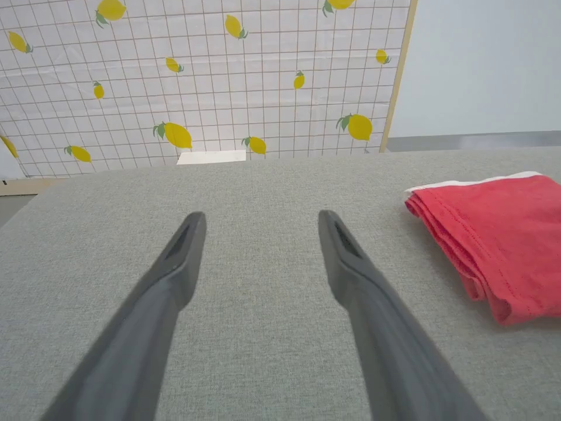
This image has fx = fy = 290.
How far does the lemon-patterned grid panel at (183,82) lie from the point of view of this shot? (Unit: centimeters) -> About 78.7 cm.
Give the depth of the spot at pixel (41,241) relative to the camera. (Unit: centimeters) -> About 28.8 cm.
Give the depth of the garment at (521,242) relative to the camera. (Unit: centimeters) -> About 22.7 cm.
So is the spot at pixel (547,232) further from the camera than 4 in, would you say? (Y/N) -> Y.
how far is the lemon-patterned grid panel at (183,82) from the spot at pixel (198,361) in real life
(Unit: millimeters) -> About 794 mm.
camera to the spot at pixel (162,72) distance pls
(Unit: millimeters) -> About 762 mm.
